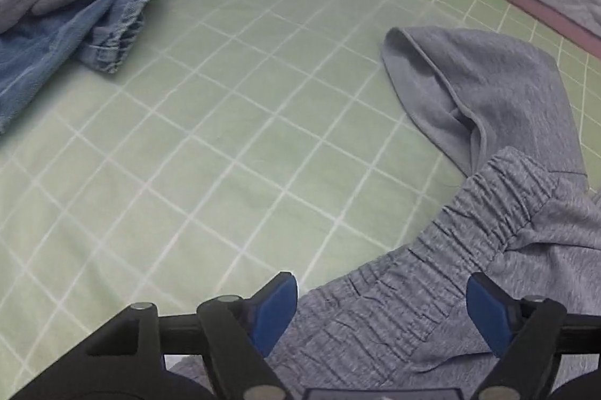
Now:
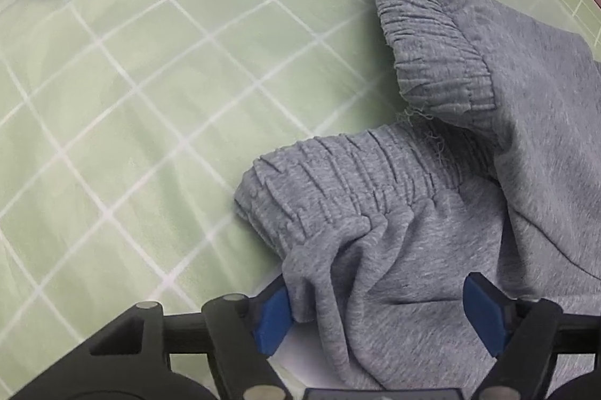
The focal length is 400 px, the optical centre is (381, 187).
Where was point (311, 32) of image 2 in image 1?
[183, 130]
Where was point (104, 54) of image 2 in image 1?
[41, 189]
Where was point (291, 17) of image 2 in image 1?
[167, 122]
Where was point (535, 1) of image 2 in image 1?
[414, 19]
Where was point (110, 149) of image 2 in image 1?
[54, 258]
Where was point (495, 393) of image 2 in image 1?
on the gripper
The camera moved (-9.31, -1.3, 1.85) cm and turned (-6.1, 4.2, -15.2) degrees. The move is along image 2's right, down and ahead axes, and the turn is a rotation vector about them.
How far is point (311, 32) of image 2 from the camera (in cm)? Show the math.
Same point in image 1: (183, 130)
Lens distortion: too large to triangulate
Depth by eye: about 20.9 cm
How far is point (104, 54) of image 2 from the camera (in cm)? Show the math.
Same point in image 1: (41, 189)
Lens distortion: too large to triangulate
Depth by eye: about 15.4 cm
